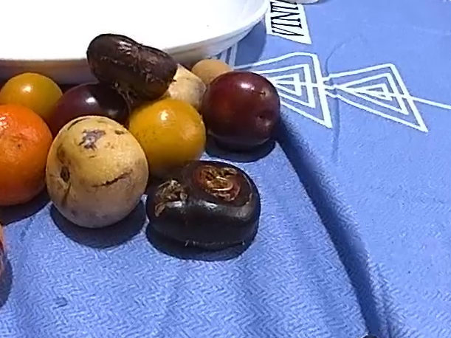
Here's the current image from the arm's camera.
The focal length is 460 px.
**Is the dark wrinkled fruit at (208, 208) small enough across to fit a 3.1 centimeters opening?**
no

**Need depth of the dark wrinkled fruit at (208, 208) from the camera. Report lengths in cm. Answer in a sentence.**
By my estimate, the dark wrinkled fruit at (208, 208) is 17.4 centimeters from the camera.

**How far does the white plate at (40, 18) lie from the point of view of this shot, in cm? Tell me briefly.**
The white plate at (40, 18) sits 35.9 centimeters from the camera.

